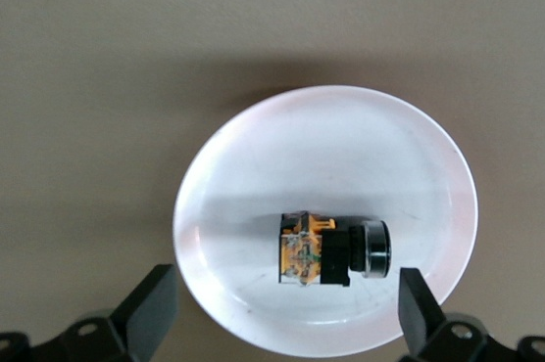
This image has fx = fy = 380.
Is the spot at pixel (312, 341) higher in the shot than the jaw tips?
No.
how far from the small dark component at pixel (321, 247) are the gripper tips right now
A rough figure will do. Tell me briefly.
Looks like 48 mm.
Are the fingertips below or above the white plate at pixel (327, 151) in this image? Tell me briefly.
The fingertips appear below the white plate at pixel (327, 151) in the image.
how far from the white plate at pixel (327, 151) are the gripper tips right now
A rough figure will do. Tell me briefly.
Looks like 82 mm.
